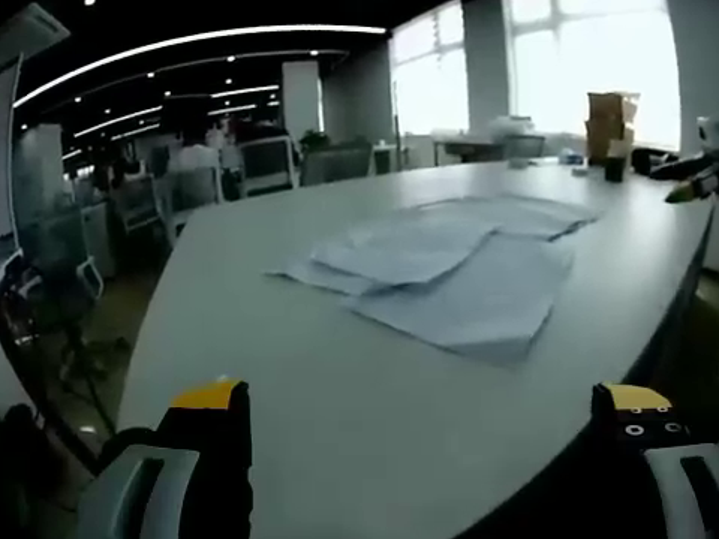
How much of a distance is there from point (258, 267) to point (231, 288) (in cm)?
7.2

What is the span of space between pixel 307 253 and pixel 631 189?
1.052 m

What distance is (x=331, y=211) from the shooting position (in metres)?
0.756

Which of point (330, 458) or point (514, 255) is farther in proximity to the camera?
point (514, 255)

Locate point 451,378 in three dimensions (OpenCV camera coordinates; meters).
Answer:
(0.067, 0.084, 0.225)

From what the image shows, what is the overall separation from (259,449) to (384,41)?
5.533 metres

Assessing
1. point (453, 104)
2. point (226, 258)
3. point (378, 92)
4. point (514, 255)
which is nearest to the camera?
point (514, 255)

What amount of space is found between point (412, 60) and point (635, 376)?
4721 millimetres

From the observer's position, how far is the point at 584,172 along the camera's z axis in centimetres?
103.2

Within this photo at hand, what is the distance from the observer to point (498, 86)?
102.92 inches

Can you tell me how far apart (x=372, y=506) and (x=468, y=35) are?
12.788ft

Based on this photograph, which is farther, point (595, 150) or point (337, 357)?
point (595, 150)

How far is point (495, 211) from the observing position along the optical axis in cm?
61.4

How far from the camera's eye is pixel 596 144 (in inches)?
50.50

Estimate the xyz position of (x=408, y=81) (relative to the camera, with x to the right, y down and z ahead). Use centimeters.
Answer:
(62.6, -273.9, 399.4)

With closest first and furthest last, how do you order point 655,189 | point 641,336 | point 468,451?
point 468,451 < point 641,336 < point 655,189

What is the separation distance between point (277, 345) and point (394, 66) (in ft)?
16.583

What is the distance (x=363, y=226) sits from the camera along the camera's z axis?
0.616 meters

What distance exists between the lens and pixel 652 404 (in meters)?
0.069

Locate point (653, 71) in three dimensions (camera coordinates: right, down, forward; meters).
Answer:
(2.107, -1.449, 1.179)

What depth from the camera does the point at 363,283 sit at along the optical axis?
1.278 ft

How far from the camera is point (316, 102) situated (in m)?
5.452

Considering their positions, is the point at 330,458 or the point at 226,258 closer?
the point at 330,458
